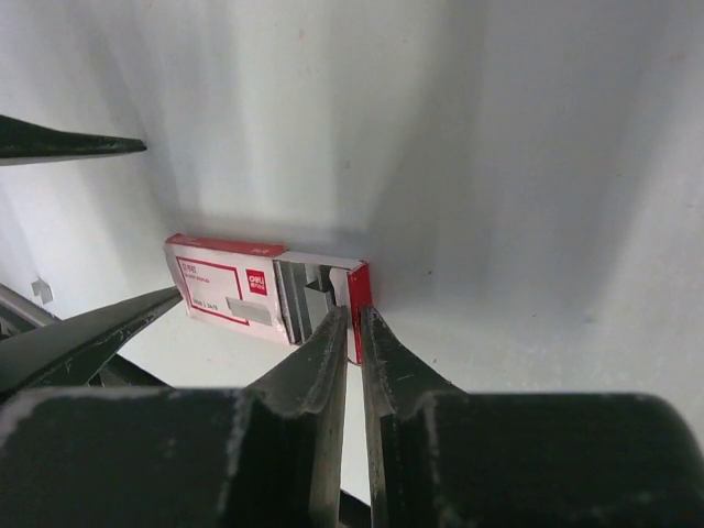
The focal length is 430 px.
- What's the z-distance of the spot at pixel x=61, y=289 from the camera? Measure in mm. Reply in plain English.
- From where the picture was taken, the spot at pixel x=61, y=289 is about 327 mm away.
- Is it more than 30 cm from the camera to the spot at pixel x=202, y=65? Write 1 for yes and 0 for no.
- 0
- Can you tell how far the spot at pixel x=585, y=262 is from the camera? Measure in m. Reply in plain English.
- The spot at pixel x=585, y=262 appears at a camera distance of 0.104 m.
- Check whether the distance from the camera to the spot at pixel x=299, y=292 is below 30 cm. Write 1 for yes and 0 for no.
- 1
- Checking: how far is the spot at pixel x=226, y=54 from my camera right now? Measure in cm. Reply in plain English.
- The camera sees the spot at pixel x=226, y=54 at a depth of 13.9 cm.
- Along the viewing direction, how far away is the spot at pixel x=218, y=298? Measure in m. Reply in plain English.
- The spot at pixel x=218, y=298 lies at roughly 0.177 m from the camera.
